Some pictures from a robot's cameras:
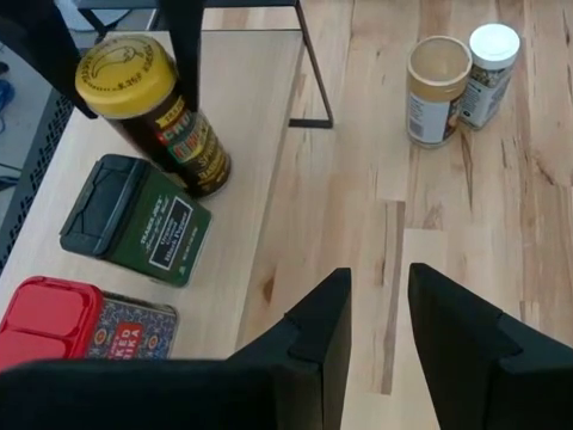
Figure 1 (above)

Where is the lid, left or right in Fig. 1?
left
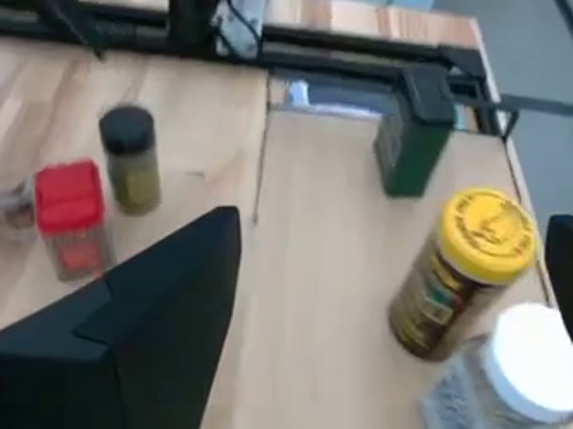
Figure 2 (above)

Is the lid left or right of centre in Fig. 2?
right
